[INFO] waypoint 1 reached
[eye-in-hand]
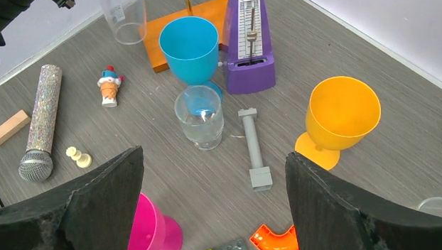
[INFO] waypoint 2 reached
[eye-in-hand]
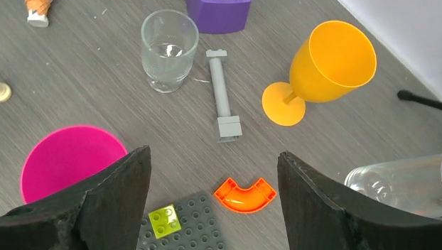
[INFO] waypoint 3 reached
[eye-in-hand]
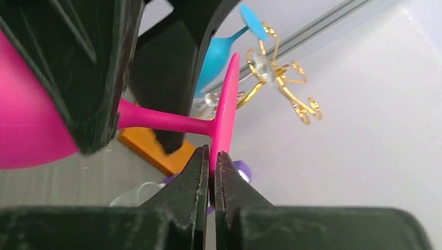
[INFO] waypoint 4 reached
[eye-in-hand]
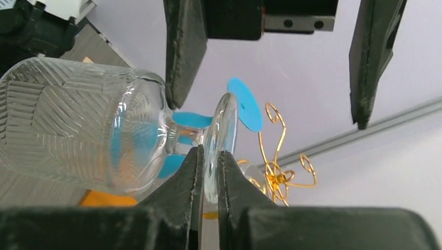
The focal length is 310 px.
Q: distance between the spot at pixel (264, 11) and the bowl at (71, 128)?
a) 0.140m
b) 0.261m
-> a) 0.140m
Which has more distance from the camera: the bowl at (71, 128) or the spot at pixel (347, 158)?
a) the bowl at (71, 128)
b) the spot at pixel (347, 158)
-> b) the spot at pixel (347, 158)
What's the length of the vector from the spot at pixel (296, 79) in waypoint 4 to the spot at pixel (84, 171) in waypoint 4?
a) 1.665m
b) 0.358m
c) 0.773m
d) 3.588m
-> c) 0.773m
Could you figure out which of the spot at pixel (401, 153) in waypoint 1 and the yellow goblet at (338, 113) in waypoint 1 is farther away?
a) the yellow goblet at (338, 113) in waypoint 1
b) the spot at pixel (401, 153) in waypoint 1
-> b) the spot at pixel (401, 153) in waypoint 1
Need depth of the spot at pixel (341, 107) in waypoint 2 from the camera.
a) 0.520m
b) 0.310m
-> a) 0.520m
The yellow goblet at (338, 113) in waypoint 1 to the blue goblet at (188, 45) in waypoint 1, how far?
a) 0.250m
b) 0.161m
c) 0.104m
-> a) 0.250m
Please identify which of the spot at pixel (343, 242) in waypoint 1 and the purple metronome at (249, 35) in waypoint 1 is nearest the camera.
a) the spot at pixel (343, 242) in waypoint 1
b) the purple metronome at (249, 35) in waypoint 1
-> a) the spot at pixel (343, 242) in waypoint 1
